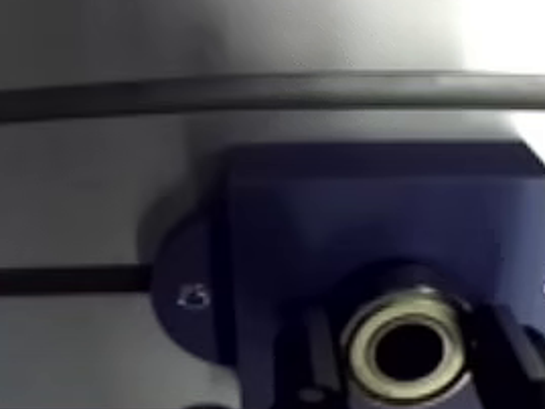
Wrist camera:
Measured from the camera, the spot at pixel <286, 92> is 19 centimetres away.
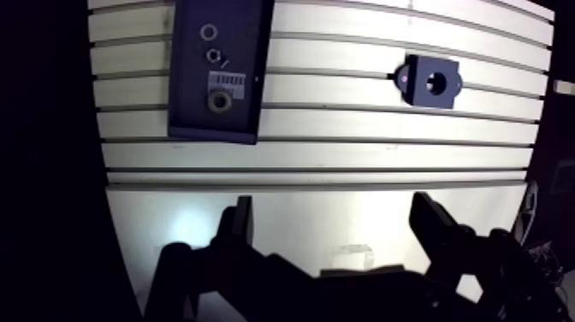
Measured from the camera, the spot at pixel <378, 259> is 57 centimetres away.
